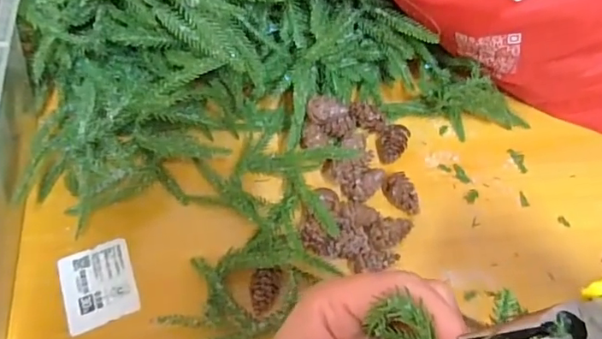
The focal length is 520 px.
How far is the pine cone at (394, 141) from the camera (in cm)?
44.0
